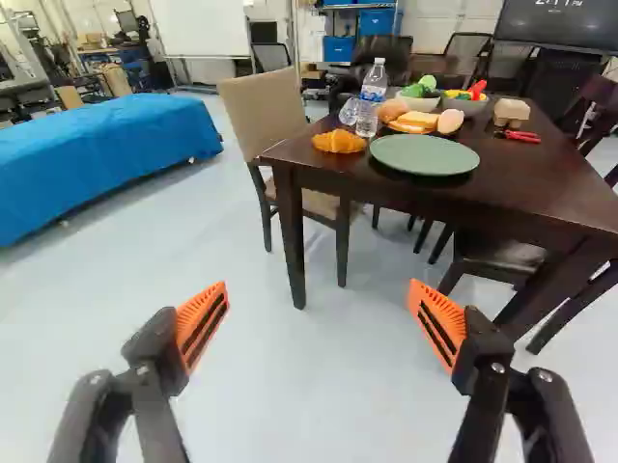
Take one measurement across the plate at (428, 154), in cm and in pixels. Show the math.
Physical size ≈ 25.2 cm
Endpoints: (369, 149), (479, 160)
Size in pixels = sqrt((479 - 369)^2 + (160 - 149)^2) = 111 px
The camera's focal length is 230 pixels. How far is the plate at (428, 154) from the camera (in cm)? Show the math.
Distance from the camera = focal length * physical size / size in pixels = 230 * 25.2 / 111 = 52.2 cm
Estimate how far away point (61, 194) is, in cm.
141.1
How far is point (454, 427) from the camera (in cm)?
73.1
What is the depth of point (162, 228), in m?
1.49
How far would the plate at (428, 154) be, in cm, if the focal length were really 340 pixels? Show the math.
Distance from the camera = focal length * physical size / size in pixels = 340 * 25.2 / 111 = 77.2 cm
